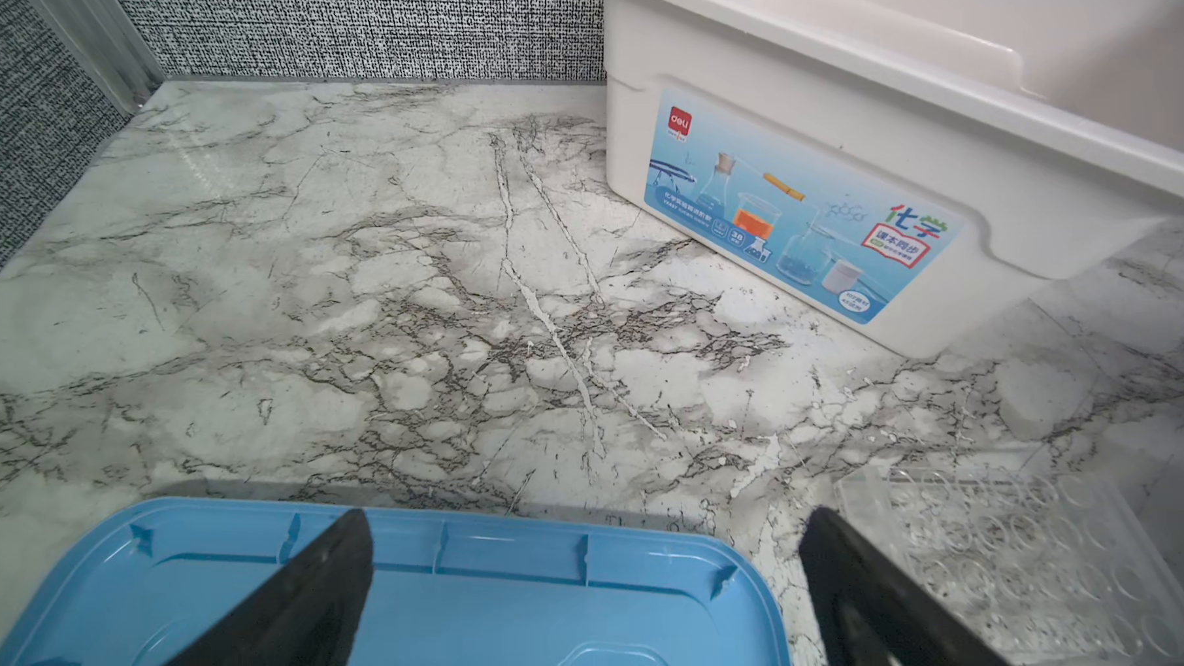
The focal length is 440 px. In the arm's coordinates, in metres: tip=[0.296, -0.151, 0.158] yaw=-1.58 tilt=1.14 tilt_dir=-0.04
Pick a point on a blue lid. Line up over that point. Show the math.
Blue lid: at (485, 588)
Spot straight below the gripper: (557, 606)
Offset right in the picture ≈ -0.035 m
Offset up in the picture ≈ 0.007 m
Picture right, in the arm's axes = (cos(yaw), sin(yaw)) = (cos(-1.58), sin(-1.58)) = (-0.009, -1.000)
Picture up, in the arm's axes = (-sin(yaw), cos(yaw)) = (1.000, -0.009)
Move = offset right * picture right + offset up * picture up = -0.035 * (-0.009, -1.000) + 0.007 * (1.000, -0.009) = (0.007, 0.035) m
Goal = tip + move = (0.296, -0.151) + (0.007, 0.035) = (0.303, -0.116) m
Length of the move = sqrt(0.007^2 + 0.035^2) = 0.036 m
Lined up before moving (within 0.02 m)? 0.036 >= 0.02, so no
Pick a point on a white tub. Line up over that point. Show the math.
White tub: at (930, 70)
Spot straight below the gripper: (557, 606)
Offset right in the picture ≈ 0.148 m
Offset up in the picture ≈ 0.165 m
Picture right, in the arm's axes = (cos(yaw), sin(yaw)) = (cos(-1.58), sin(-1.58)) = (-0.009, -1.000)
Picture up, in the arm's axes = (-sin(yaw), cos(yaw)) = (1.000, -0.009)
Move = offset right * picture right + offset up * picture up = 0.148 * (-0.009, -1.000) + 0.165 * (1.000, -0.009) = (0.164, -0.149) m
Goal = tip + move = (0.296, -0.151) + (0.164, -0.149) = (0.460, -0.300) m
Length of the move = sqrt(0.164^2 + (-0.149)^2) = 0.222 m
Lined up before moving (within 0.02 m)? 0.222 >= 0.02, so no
